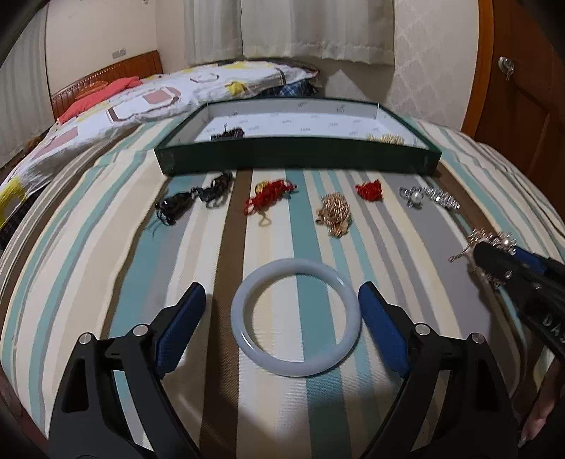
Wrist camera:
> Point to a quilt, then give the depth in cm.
(x=158, y=99), 54.7 cm
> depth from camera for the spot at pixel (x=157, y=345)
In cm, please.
Looks like 6.2 cm.
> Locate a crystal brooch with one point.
(x=440, y=197)
